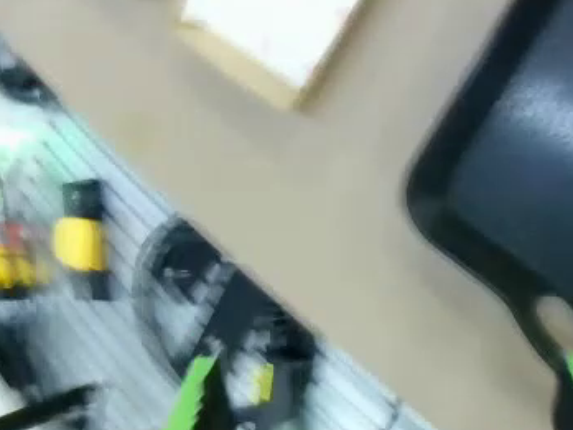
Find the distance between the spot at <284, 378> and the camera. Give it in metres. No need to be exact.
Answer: 0.56 metres
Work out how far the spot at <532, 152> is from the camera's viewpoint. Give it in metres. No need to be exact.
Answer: 0.32 metres
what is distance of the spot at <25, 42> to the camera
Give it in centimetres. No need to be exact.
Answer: 56 centimetres
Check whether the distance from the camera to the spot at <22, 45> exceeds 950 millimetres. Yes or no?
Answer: No
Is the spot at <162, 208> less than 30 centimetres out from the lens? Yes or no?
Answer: No
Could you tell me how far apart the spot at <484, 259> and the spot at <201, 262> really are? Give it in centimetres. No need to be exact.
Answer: 37 centimetres
